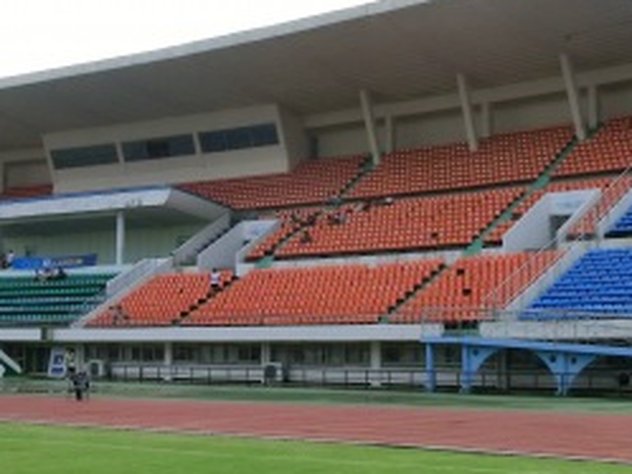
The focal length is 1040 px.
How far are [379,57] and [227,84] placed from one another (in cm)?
858

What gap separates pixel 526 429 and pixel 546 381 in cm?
1410

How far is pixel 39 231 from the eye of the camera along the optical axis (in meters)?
59.7

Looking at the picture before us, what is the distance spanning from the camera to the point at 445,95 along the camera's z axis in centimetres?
5036

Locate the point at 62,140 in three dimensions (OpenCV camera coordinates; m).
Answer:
(-14.70, -5.58, 59.41)

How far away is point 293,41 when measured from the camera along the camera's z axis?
46.1 metres

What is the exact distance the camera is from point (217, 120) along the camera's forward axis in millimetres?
55069

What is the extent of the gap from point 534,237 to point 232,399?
15.5 metres

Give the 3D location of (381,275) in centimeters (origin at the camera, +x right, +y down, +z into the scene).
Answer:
(258, 150, 4112)

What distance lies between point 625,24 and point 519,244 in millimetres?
9922

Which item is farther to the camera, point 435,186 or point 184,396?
point 435,186

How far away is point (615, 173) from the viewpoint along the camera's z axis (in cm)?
4221

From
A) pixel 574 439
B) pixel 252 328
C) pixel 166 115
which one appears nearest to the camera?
pixel 574 439

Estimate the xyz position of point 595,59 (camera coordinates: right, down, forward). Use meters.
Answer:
(11.97, -7.64, 45.30)

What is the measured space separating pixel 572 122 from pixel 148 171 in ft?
76.2

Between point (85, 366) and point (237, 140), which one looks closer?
point (85, 366)

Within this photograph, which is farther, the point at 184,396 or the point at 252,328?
the point at 252,328

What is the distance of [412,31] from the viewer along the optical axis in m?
44.2

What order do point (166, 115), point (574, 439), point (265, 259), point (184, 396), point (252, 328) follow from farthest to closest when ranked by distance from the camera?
point (166, 115) > point (265, 259) > point (252, 328) > point (184, 396) > point (574, 439)

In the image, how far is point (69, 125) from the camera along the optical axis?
58290 millimetres

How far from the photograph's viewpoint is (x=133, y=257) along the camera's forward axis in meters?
56.8

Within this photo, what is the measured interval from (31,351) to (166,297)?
8.25m

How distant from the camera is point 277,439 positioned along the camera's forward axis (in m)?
18.4
